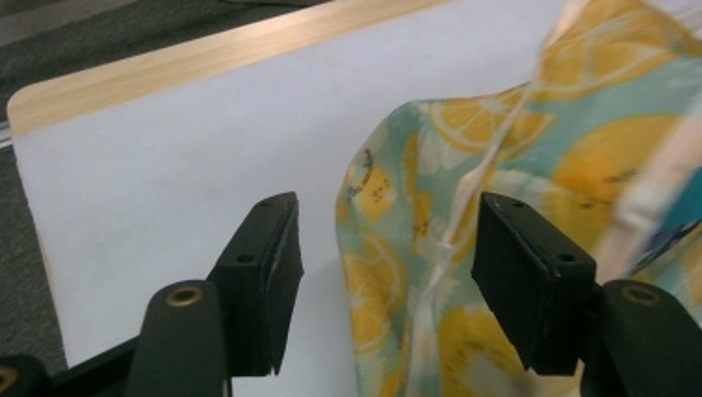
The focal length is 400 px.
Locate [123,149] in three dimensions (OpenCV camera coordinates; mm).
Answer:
(-188, -41, 331)

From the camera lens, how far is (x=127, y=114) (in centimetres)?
34.6

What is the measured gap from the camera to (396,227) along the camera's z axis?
0.602ft

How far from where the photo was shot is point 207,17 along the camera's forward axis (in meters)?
1.30

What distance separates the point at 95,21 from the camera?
125.0cm

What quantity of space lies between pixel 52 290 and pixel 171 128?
150mm

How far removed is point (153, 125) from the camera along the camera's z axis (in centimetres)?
34.4

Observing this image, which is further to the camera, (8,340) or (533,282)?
(8,340)

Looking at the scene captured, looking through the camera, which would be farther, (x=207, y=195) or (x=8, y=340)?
(x=8, y=340)

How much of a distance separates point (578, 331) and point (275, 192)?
0.28m

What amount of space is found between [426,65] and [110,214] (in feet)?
1.04

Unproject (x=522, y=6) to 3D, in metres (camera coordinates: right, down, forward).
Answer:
(0.202, -0.226, 0.473)

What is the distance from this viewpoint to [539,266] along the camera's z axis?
7.4 cm

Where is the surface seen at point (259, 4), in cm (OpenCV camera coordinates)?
(-31.0, -65.4, 135.3)

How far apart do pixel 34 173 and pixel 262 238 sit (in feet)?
1.08

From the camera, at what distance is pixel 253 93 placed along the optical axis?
37.0 centimetres

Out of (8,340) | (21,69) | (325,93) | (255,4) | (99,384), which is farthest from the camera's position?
(255,4)

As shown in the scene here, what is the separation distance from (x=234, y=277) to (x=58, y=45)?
4.881ft

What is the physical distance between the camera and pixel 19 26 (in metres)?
1.21

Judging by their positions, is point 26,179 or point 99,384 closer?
point 99,384

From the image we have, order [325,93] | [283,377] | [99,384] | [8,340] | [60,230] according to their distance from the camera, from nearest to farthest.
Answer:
1. [99,384]
2. [283,377]
3. [60,230]
4. [325,93]
5. [8,340]

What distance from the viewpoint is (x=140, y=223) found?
30.4cm

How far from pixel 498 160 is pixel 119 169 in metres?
0.30
